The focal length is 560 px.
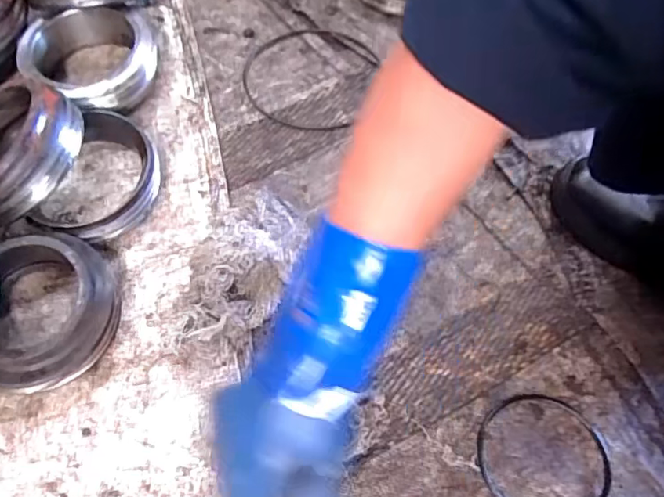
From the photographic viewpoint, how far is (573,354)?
55.0cm

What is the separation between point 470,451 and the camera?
498 millimetres

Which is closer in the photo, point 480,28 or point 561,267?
point 480,28

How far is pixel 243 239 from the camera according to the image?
0.51 meters

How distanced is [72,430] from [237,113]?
1.285 feet

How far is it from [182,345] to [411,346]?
21.6 centimetres

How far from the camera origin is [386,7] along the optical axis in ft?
2.46

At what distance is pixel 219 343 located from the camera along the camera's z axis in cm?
51.4

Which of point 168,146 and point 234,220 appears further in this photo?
point 168,146

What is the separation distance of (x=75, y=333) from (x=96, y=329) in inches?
0.72

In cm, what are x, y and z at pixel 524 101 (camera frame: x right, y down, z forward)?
(8.8, -6.7, 28.1)

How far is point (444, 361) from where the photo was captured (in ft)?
1.75

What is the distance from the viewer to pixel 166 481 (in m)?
0.46

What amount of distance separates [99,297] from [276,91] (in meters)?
0.32

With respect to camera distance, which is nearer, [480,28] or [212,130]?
[480,28]

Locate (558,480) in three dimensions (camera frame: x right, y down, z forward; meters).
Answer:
(0.192, 0.200, 0.491)

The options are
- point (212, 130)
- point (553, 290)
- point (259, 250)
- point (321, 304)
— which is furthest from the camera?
point (212, 130)

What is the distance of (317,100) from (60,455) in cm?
47.1

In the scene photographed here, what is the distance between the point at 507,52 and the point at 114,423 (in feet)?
1.40

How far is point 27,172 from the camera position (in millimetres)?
507

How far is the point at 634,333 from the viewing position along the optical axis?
56.5 cm

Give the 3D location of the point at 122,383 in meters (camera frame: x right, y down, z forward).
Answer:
(-0.196, 0.127, 0.498)

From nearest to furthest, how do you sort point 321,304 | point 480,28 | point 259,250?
point 480,28
point 321,304
point 259,250
